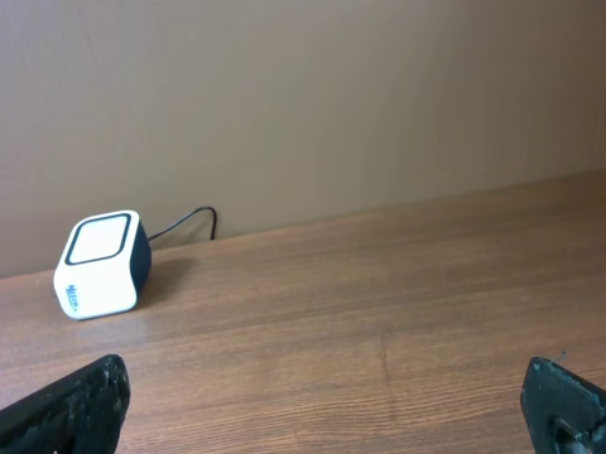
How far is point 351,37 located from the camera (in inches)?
21.17

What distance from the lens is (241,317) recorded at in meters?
0.45

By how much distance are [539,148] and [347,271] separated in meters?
0.37

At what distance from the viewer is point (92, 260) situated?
19.52 inches

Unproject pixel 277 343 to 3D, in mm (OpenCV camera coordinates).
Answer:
(-24, 113, 397)

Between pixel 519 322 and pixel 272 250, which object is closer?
pixel 519 322

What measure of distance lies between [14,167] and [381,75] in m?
0.54

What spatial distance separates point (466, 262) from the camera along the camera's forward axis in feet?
1.51

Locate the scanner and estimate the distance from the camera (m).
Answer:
(104, 264), 0.487 m

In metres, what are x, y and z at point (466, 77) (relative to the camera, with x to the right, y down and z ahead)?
(0.231, -0.211, 0.561)

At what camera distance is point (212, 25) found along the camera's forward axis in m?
0.53

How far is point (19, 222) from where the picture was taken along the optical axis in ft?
2.08

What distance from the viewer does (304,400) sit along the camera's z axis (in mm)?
328

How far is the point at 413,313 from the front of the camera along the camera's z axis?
399 mm

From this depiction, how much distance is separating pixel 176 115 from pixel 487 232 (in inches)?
17.62

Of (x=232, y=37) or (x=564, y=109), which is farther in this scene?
(x=564, y=109)

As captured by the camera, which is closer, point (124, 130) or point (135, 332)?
point (135, 332)

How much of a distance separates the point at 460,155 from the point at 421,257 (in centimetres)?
21.0
